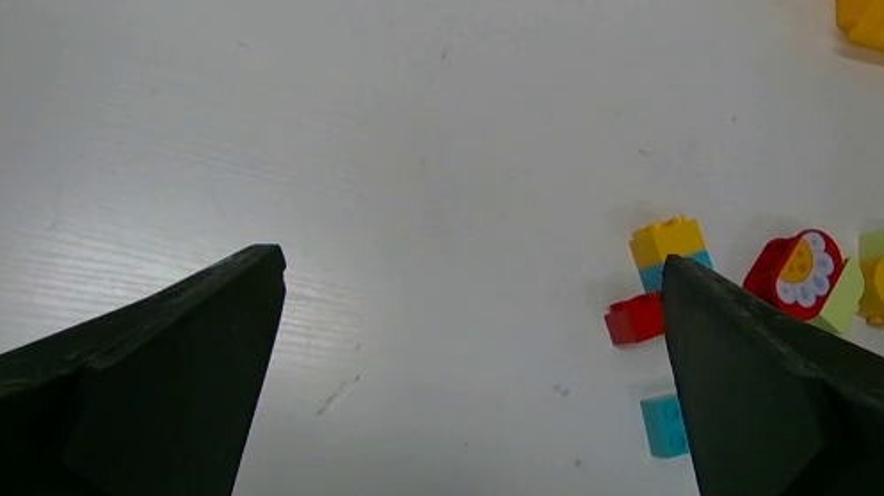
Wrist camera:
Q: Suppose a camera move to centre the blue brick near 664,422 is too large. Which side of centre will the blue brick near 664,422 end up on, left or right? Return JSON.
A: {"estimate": "left"}
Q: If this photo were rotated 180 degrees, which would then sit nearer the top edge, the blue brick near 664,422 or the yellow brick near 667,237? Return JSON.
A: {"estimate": "the blue brick"}
